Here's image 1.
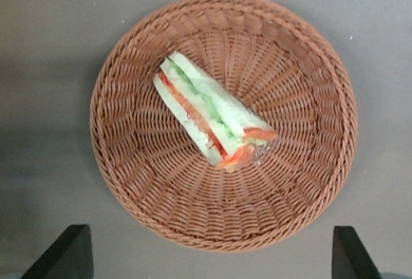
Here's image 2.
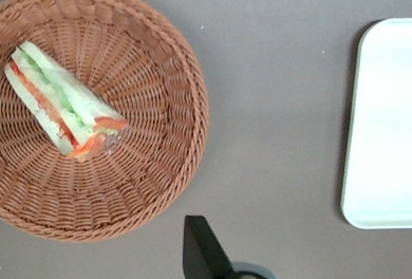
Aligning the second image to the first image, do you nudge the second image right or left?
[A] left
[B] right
B
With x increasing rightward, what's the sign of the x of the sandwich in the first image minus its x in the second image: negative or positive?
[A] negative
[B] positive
B
